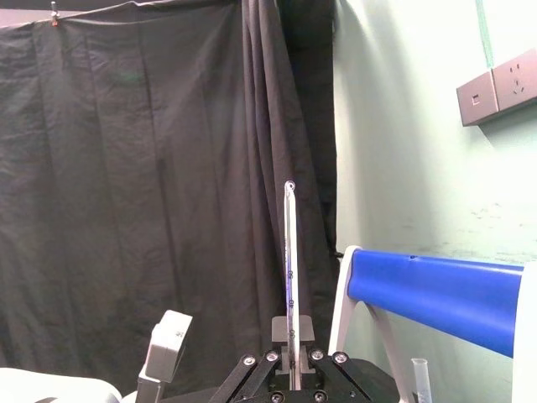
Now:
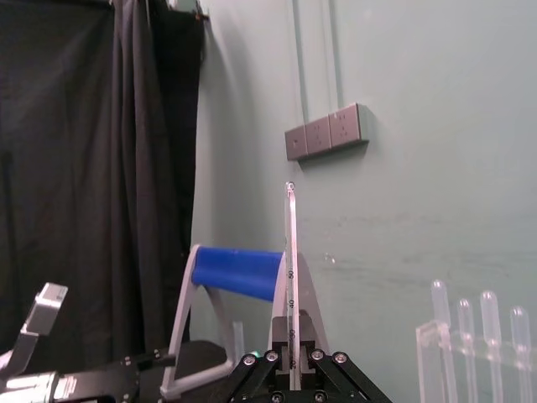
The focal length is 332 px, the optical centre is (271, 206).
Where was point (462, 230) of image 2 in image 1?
out of view
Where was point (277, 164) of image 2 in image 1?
[444, 135]
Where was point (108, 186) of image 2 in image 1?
[248, 183]
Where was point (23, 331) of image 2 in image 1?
[141, 375]
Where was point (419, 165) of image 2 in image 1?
out of view
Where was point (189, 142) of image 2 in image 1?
[326, 126]
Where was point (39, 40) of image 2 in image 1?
[179, 49]
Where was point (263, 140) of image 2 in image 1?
[421, 107]
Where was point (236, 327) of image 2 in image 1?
[417, 367]
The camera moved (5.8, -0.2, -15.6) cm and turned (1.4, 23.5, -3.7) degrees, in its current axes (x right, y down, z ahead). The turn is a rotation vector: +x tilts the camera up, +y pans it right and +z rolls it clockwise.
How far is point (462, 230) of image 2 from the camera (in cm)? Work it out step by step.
Match in image 1: out of view, so can't triangulate
Estimated depth ≈ 62.9 cm
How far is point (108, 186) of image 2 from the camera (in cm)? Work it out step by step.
Match in image 1: (248, 183)
Lens distortion: small
With the camera's turn undone = (248, 183) rotated by (-1.4, -23.5, 3.7) degrees = (100, 183)
Shift in x = 100 − 108 = -8 px, too small to triangulate
Estimated depth ≈ 114.6 cm
